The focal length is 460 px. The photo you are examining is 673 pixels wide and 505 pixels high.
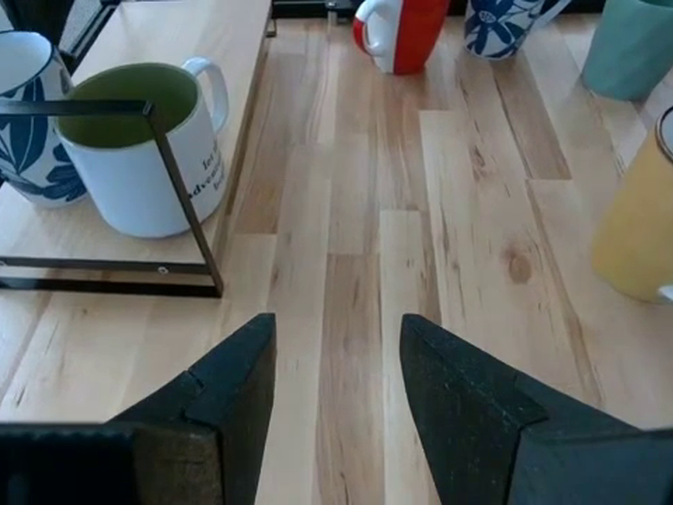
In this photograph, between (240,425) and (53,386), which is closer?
(240,425)

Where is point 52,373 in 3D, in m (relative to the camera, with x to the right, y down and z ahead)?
(-0.206, 0.088, 0.312)

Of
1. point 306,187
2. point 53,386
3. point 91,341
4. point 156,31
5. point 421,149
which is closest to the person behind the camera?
point 53,386

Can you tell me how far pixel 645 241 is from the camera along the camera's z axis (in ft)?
1.031

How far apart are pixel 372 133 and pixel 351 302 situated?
0.201 m

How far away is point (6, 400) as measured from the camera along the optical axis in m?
0.300

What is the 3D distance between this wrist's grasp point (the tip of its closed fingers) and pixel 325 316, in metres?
0.236

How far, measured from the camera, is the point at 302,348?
1.075ft

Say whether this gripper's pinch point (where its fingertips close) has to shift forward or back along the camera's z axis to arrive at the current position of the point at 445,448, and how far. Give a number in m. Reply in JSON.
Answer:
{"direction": "back", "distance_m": 0.026}

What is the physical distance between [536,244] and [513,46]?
10.89 inches

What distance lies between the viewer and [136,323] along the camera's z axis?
0.338 m

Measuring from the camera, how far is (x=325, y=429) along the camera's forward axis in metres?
0.294

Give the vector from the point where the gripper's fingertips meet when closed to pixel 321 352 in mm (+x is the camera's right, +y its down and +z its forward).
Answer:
(-13, 52, 217)

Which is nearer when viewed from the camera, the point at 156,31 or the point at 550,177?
the point at 550,177

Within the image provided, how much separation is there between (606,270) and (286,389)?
0.257 meters

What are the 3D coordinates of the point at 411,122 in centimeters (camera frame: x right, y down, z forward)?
(7.7, -13.5, 48.2)

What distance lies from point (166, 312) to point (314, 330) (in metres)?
0.117

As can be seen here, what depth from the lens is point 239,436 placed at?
6.6cm

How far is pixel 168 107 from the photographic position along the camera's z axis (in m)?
0.312

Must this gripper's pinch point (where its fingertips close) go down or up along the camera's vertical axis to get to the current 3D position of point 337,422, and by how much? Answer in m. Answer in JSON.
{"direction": "down", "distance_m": 0.091}

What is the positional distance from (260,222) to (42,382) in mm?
207

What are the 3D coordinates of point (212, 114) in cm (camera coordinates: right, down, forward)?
(-10.3, -11.4, 37.0)

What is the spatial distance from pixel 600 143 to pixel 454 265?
21.7cm

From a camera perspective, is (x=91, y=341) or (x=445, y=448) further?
(x=91, y=341)

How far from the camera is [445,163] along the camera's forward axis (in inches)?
17.49

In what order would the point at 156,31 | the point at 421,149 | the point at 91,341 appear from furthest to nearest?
1. the point at 156,31
2. the point at 421,149
3. the point at 91,341

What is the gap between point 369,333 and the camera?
1.103ft
